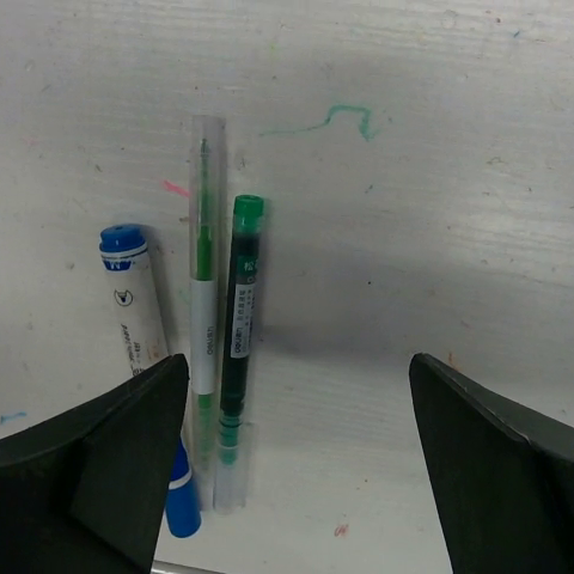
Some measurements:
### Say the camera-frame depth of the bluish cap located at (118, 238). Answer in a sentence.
The bluish cap located at (118, 238) sits about 15.4 centimeters away.

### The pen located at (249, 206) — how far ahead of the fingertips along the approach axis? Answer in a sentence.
That'd be 3.7 centimeters.

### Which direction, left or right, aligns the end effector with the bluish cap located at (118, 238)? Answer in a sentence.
I'd say left.

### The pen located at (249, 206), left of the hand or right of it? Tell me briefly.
Left, no doubt.

